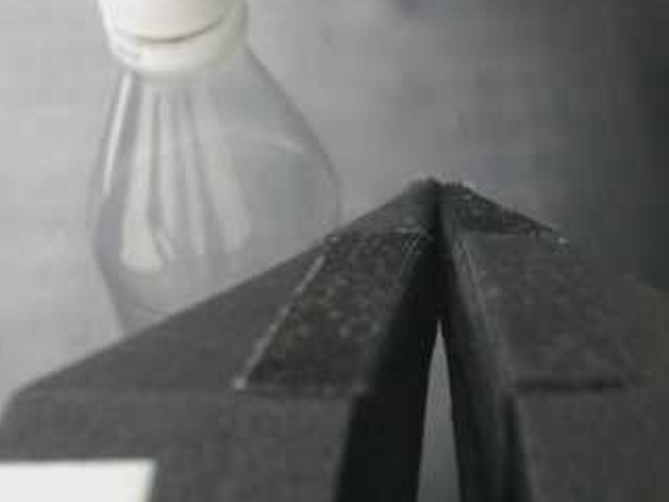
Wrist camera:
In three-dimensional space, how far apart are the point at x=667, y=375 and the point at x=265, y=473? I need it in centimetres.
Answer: 2.8
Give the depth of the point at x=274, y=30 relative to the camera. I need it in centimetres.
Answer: 59.2
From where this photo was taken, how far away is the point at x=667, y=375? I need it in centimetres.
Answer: 9.0
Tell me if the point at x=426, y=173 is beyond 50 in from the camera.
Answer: nope
